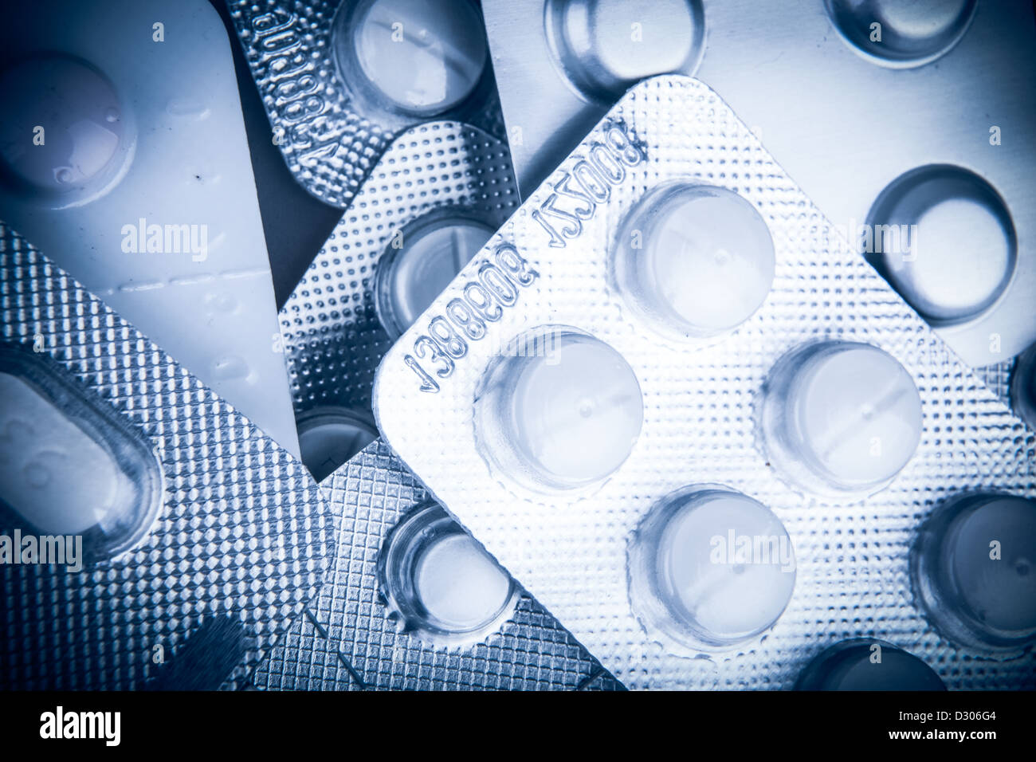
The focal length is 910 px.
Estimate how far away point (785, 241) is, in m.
0.057
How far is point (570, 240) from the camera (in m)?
0.055
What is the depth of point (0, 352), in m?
0.053
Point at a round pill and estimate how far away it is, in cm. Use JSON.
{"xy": [711, 568], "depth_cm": 5.3}
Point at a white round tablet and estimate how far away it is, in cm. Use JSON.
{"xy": [695, 261], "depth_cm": 5.4}
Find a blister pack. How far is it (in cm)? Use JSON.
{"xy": [418, 602], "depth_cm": 5.8}
